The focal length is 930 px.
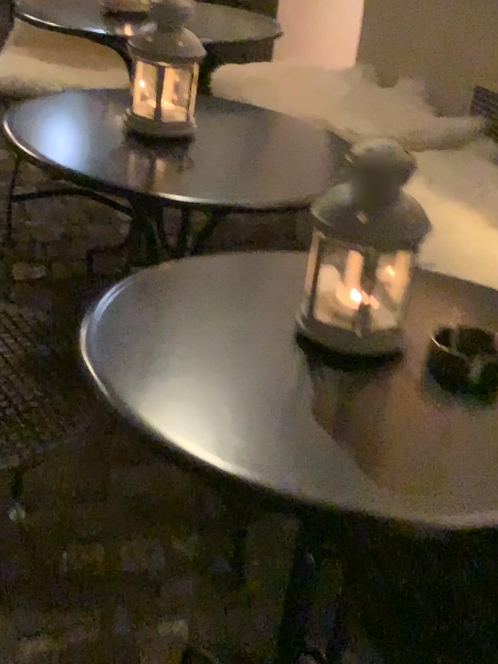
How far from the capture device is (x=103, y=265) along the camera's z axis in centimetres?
264

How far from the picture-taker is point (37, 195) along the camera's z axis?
9.81ft

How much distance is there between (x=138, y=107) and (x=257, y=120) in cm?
27

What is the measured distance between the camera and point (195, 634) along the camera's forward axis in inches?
61.2

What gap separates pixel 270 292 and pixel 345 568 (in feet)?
2.52

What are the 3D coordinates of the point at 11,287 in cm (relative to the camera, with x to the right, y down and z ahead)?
(-65, -12, 252)

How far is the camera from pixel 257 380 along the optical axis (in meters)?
0.87

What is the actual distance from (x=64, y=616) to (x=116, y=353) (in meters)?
0.84

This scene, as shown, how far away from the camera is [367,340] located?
3.09 feet

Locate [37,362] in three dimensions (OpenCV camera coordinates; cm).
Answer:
(-51, 7, 224)

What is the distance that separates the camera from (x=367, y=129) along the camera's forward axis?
2.22 m

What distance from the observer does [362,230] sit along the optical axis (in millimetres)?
896

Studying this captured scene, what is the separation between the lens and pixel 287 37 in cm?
351

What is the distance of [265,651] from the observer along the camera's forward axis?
4.95 feet

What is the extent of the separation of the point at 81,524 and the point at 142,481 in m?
0.19

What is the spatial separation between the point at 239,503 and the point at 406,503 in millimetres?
1144

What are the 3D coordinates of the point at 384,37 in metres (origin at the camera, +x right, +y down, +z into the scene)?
(0.38, -0.82, 2.64)
